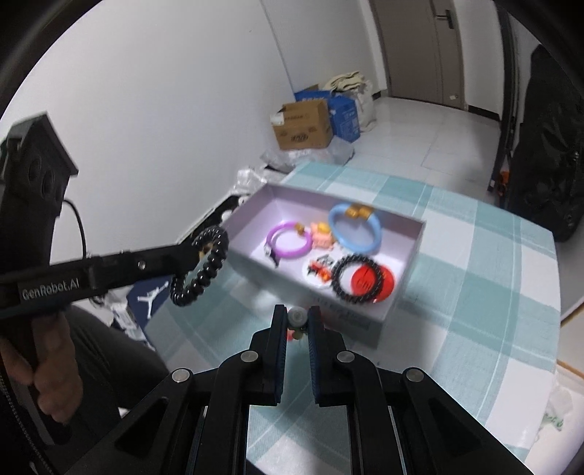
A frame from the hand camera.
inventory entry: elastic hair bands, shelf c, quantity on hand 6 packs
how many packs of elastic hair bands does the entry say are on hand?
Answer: 6 packs
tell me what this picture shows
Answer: it shows black grippers working around an open box of colourful bands and small trinkets on a checked tabletop.
How far away does the teal checked counter @ (475, 292) sit from the point where this was shot? A rough figure will do.
Answer: About 7 in.
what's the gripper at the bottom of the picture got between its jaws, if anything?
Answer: there's a small pale bead-like piece at the tips of its black jaws.
i need the depth for the small pale bead charm @ (296, 317)
A rough figure will do.
Answer: About 5 in.
Please report the distance between the lens and point (259, 196). A rough figure will do.
Answer: About 10 in.
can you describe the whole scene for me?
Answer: an open, pale grey box holding purple, blue, black and red loops and trinkets sits on a table with a teal and white checked surface. black gripper jaws reach in from the bottom, and another black device on the left, with a hand by it, has a dark beaded-looking loop at its tip. behind the table there's a white wall, a tiled floor with a cardboard box, a blue box and some bags, and a door.
